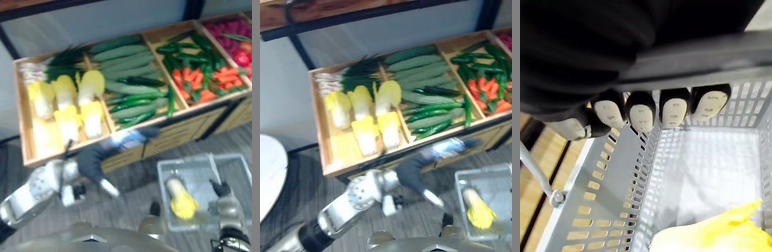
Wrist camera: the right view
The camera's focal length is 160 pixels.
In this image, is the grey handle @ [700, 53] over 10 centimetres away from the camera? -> Nope
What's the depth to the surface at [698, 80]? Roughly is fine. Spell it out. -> Six centimetres
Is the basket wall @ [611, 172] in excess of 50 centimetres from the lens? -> Nope
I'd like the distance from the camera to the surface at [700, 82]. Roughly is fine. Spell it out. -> Seven centimetres
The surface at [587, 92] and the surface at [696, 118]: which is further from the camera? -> The surface at [696, 118]
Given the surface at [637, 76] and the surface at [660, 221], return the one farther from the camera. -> The surface at [660, 221]
